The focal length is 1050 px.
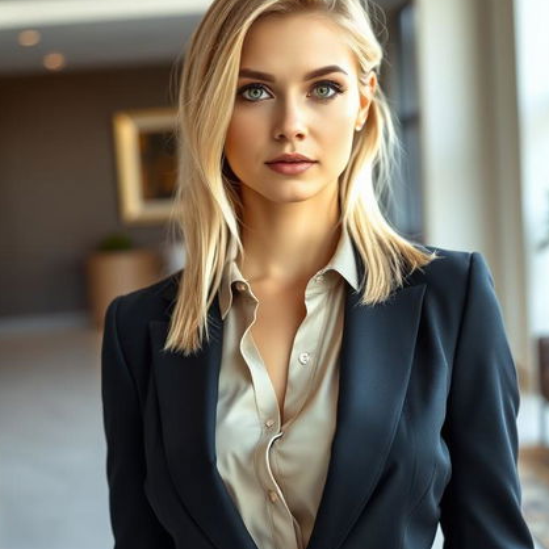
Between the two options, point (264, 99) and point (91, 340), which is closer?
point (264, 99)

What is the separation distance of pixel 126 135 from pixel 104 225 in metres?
1.25

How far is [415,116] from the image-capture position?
1122cm

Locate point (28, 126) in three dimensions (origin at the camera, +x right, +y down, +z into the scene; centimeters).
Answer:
(-331, -198, 1442)

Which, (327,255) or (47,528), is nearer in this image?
(327,255)

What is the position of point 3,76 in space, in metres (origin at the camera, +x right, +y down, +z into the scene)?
(-3.62, -2.63, 14.34)

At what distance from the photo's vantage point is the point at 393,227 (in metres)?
1.44

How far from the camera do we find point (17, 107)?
567 inches

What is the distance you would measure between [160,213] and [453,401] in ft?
44.5

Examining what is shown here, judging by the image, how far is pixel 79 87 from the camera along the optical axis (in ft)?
47.6

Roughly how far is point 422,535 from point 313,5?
0.64 m

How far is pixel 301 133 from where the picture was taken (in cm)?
124

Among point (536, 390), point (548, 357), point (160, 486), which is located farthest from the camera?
point (536, 390)

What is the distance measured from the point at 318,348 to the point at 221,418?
5.9 inches

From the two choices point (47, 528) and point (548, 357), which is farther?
point (548, 357)

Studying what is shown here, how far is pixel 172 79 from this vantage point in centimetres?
169

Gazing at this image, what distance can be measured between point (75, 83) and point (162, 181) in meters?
1.74

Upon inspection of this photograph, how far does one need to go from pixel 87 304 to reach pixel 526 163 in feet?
27.0

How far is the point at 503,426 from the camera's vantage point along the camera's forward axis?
4.03 feet

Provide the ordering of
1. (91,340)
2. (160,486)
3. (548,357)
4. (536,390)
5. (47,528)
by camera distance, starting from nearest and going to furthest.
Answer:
(160,486)
(47,528)
(548,357)
(536,390)
(91,340)

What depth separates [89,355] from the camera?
11410 millimetres

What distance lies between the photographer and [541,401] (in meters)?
6.41

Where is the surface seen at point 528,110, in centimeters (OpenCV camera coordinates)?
(187, -120, 776)
